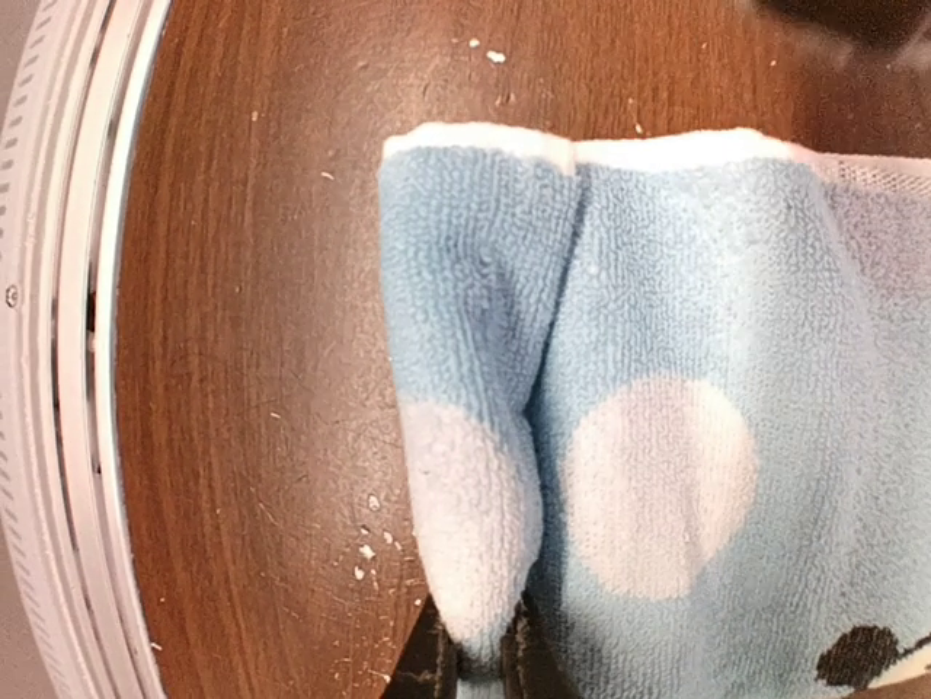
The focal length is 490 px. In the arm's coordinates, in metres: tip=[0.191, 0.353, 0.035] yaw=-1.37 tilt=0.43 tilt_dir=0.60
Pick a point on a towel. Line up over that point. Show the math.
Towel: at (661, 341)
Spot straight below the gripper: (480, 611)
Gap right in the picture ≈ 0.035 m
Gap up in the picture ≈ 0.055 m
Picture right, in the arm's axes = (cos(yaw), sin(yaw)) = (cos(-1.37), sin(-1.37)) = (0.199, -0.980)
Picture up, in the arm's axes = (-sin(yaw), cos(yaw)) = (0.980, 0.199)
Move = gap right * picture right + gap up * picture up = 0.035 * (0.199, -0.980) + 0.055 * (0.980, 0.199) = (0.061, -0.023) m
New position = tip + move = (0.191, 0.353) + (0.061, -0.023) = (0.252, 0.330) m
Length of the move = sqrt(0.061^2 + (-0.023)^2) = 0.065 m
Already lined up (within 0.02 m)? 0.065 >= 0.02, so no
